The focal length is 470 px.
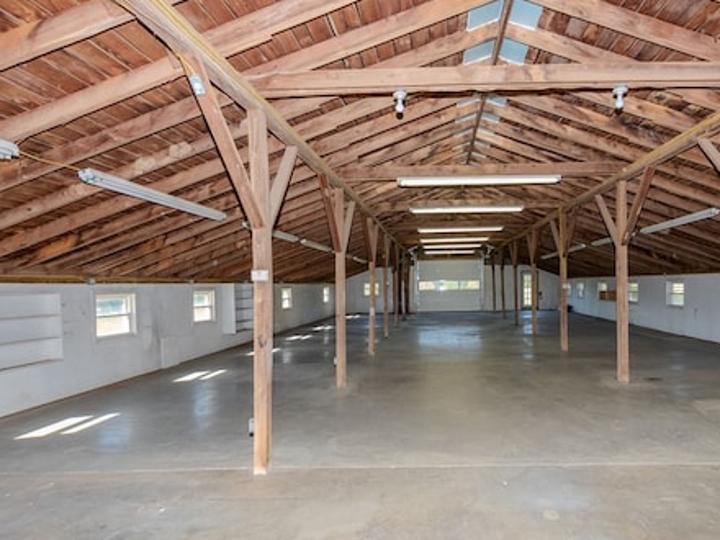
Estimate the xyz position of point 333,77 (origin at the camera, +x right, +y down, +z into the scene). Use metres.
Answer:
(-0.23, -1.68, 4.05)

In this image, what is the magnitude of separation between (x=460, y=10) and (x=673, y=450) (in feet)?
14.4

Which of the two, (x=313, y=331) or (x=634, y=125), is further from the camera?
(x=313, y=331)

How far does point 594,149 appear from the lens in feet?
22.1

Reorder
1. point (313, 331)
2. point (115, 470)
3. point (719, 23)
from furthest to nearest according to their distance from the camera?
1. point (313, 331)
2. point (115, 470)
3. point (719, 23)

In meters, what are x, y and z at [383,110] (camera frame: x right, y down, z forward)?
(0.31, -2.02, 5.87)

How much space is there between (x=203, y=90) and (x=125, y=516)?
3023 mm

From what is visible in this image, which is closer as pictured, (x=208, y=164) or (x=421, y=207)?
(x=208, y=164)

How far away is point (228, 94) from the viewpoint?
3.78m

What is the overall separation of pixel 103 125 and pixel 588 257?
15.7 metres

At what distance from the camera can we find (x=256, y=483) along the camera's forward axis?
3.91 metres

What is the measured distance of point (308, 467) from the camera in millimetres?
4196

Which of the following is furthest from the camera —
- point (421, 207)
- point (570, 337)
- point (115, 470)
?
point (570, 337)

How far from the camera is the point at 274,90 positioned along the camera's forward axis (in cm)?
407

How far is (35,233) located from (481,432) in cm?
567

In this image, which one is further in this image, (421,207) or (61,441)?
(421,207)

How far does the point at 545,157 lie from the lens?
787 centimetres

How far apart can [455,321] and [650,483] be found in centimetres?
1486

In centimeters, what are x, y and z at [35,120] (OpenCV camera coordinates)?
(-251, -116, 370)

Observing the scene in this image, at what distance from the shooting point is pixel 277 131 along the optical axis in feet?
15.5

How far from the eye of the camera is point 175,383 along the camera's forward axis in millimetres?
7929

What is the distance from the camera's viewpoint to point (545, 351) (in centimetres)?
1058

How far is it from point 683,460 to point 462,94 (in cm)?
411
